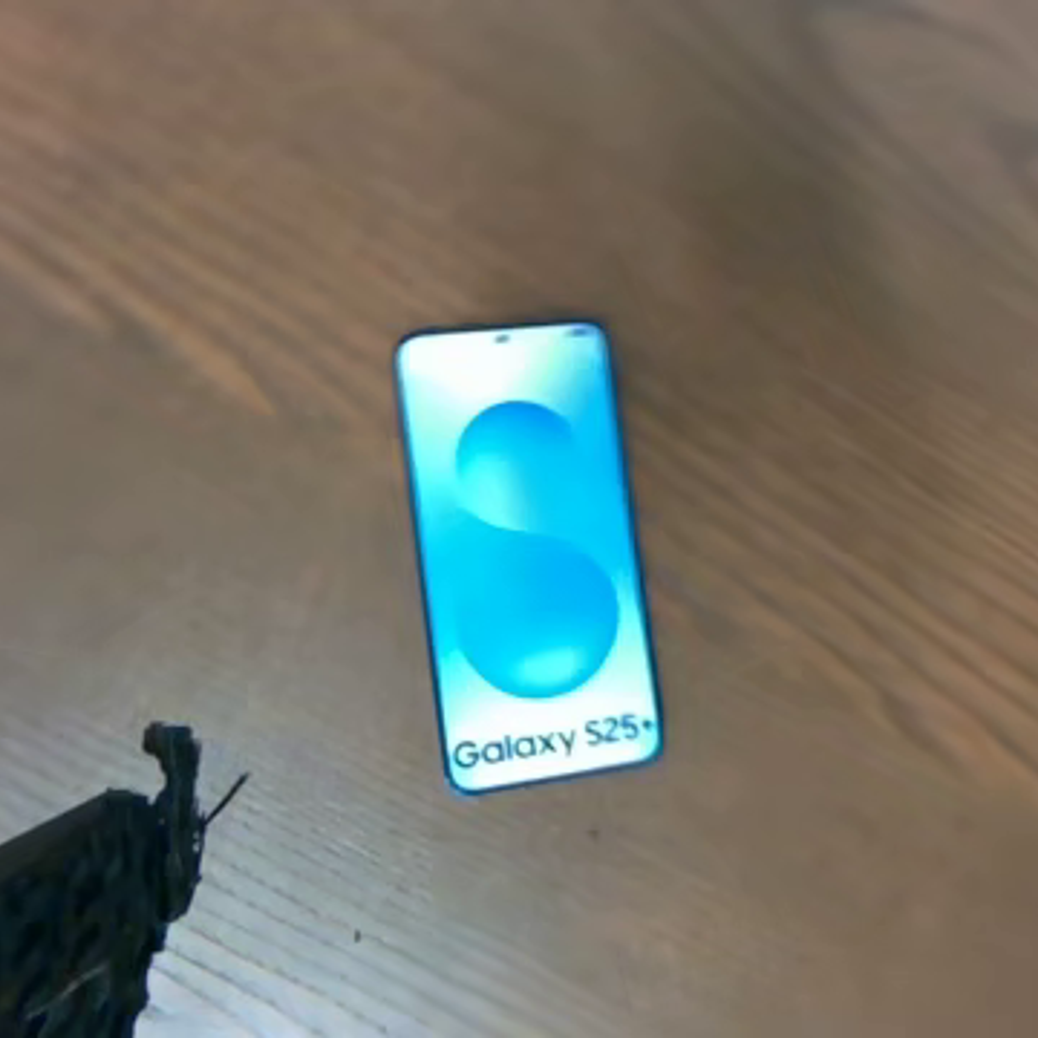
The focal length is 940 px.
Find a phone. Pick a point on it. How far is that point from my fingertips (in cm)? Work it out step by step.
Where the fingertips would meet: pixel (613, 852), depth ≈ 9.5 cm
Phone: pixel (531, 566), depth ≈ 32.0 cm
Ahead = object depth − fingertip depth = 32.0 − 9.5 = 22.5 cm
Right of the fingertips ≈ -3.0 cm
Down from the fingertips ≈ -1.8 cm
Total distance = √(ahead² + right² + down²) = √(22.5² + (-3.0)² + (-1.8)²) = 22.8 cm
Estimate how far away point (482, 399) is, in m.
0.32
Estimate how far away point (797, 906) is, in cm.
33.4
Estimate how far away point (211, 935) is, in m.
0.29
